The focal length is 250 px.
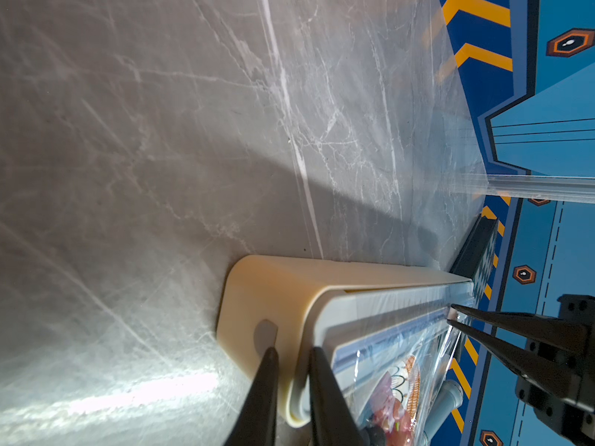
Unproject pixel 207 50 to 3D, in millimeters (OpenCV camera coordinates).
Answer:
(-40, -71, 109)

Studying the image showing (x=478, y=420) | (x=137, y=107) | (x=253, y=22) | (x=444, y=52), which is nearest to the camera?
(x=137, y=107)

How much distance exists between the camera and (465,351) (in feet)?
2.253

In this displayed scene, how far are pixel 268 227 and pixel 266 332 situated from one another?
2.30 inches

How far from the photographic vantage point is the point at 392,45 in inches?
8.64

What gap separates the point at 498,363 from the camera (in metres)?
0.641

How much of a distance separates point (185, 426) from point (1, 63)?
0.508 feet

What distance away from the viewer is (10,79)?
0.233 ft

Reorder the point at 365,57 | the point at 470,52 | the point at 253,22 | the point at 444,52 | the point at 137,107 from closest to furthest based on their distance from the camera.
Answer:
the point at 137,107 < the point at 253,22 < the point at 365,57 < the point at 444,52 < the point at 470,52

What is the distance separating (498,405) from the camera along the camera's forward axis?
2.048ft

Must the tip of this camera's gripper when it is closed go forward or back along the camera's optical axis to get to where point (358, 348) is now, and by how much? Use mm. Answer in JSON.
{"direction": "forward", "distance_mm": 27}

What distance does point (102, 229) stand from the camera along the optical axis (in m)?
0.092

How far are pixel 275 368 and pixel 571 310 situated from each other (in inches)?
11.03

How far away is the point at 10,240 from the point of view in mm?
76

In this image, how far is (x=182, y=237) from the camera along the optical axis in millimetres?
113

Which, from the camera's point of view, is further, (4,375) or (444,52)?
(444,52)

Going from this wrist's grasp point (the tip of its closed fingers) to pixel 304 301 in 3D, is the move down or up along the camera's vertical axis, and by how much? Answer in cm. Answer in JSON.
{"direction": "up", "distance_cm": 2.0}

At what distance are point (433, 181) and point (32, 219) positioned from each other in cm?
39.0

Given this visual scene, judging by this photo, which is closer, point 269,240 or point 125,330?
point 125,330

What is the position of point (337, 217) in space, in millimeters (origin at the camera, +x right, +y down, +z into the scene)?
(31, -4, 197)

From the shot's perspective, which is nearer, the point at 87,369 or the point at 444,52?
the point at 87,369

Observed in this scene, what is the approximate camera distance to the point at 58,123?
0.260 ft

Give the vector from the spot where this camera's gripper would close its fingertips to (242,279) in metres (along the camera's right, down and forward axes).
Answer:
(-0.027, -0.023, 0.028)

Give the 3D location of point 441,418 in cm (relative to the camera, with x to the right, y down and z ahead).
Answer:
(27.9, 35.3, 48.9)

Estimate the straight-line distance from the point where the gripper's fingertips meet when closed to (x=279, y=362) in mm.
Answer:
8

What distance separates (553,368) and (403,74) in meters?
0.257

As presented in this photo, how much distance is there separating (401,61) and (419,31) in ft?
0.166
